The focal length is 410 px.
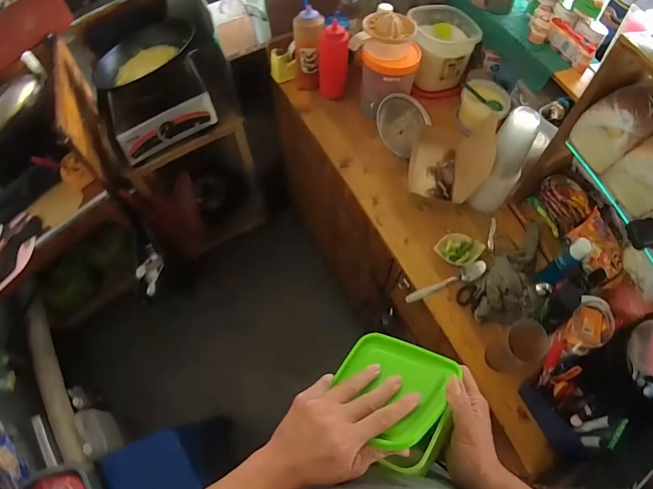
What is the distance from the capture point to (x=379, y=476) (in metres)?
0.348

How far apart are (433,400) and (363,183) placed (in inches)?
23.39

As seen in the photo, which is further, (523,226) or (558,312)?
(523,226)

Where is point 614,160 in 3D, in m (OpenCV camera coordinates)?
(0.451, -0.150, 0.530)

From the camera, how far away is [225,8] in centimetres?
132.4

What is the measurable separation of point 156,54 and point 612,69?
1113mm

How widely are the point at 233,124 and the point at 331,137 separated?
377 millimetres

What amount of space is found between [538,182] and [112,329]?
152.8 centimetres

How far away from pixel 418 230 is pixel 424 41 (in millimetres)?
451

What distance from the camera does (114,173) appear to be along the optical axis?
1039 mm

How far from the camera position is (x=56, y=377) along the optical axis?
1.238m

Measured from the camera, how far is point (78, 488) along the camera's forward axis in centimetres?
78.7

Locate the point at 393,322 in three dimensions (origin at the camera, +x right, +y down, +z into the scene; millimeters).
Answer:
(163, 188, 976)

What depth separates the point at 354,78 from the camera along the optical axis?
98.7 centimetres

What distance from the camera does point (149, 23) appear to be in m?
1.017

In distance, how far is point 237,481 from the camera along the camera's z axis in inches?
12.84

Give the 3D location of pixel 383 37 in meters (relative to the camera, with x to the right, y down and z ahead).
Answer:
(0.105, -0.426, 0.758)

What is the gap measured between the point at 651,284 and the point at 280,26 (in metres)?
0.974

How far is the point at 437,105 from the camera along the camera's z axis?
0.976 meters
